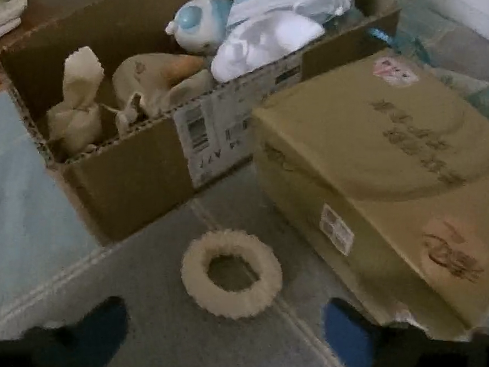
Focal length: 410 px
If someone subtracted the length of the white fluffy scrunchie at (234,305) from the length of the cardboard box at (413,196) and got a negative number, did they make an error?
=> yes
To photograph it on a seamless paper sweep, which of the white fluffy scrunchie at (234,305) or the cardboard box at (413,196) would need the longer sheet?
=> the cardboard box
